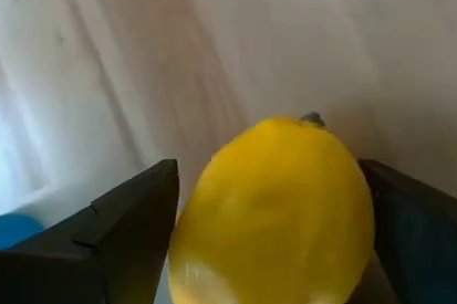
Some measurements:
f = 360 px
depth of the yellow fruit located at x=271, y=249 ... 77 millimeters.
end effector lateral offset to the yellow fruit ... 3 millimeters to the left.
